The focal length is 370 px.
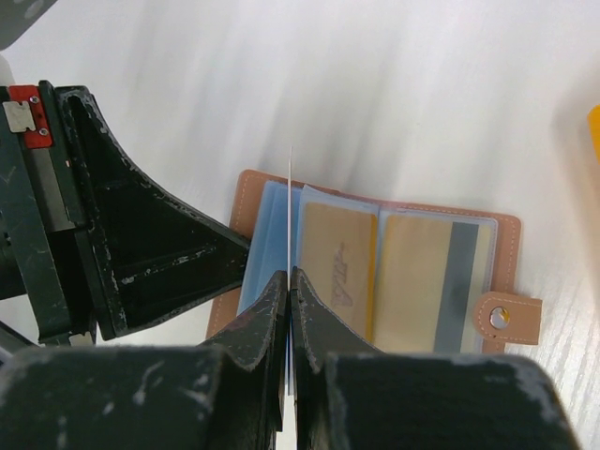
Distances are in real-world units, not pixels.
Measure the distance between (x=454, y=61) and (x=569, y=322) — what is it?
0.155m

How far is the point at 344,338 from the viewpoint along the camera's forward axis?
0.268 feet

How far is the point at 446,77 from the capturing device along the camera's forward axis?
216 mm

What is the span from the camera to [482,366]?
33 millimetres

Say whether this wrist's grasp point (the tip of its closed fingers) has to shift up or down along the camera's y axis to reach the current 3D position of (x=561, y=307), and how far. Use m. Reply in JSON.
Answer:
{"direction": "down", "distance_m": 0.019}

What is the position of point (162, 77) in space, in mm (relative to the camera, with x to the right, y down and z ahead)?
(-111, -122, 295)

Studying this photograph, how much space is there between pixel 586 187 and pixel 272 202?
0.159m

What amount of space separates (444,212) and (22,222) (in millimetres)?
188

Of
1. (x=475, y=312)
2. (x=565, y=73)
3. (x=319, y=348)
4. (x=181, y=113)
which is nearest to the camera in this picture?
(x=319, y=348)

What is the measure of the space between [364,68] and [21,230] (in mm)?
204

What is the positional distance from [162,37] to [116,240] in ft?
0.738

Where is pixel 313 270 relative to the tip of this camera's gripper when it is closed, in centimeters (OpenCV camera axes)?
(1.0, 0.0, 2.8)

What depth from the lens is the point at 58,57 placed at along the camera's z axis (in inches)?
13.61

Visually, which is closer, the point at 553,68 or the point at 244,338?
the point at 244,338

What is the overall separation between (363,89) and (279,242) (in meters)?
0.119

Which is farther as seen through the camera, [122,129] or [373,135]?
[122,129]

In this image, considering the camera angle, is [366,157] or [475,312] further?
[366,157]

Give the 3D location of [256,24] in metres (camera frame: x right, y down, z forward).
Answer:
(-0.032, -0.150, 0.269)

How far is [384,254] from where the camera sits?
202mm

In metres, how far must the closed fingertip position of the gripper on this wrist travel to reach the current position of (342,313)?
0.053

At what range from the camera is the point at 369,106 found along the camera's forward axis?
9.05 inches

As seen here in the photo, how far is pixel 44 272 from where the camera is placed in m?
0.127

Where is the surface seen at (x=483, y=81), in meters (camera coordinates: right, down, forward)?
(0.105, -0.084, 0.208)

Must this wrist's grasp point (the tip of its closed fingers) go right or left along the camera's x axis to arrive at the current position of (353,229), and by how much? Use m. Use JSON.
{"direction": "right", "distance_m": 0.032}

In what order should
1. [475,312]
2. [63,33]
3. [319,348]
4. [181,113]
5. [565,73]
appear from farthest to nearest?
[63,33], [181,113], [565,73], [475,312], [319,348]

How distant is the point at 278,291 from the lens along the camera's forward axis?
0.116 m

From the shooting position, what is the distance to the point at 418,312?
19.2 centimetres
